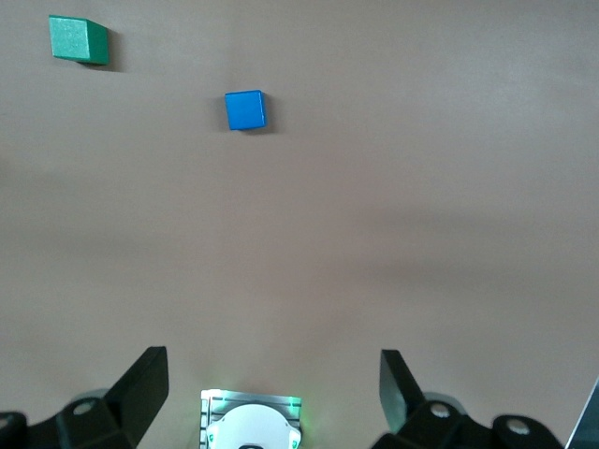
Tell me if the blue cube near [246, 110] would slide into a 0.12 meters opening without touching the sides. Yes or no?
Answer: Yes
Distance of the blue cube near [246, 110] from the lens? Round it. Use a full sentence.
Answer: In this image, the depth of the blue cube near [246, 110] is roughly 0.50 meters.
